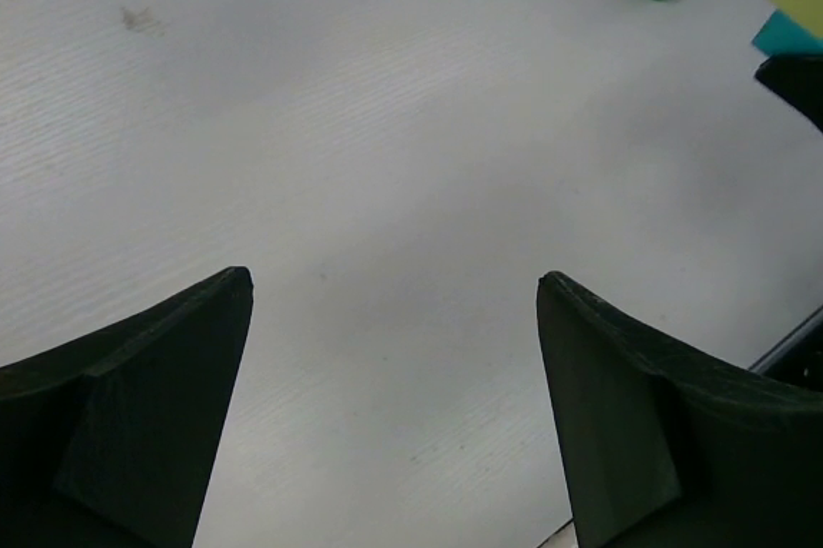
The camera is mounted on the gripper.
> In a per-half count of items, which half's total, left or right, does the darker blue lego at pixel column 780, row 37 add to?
Right.
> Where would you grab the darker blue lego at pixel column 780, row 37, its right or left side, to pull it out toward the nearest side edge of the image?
Right.
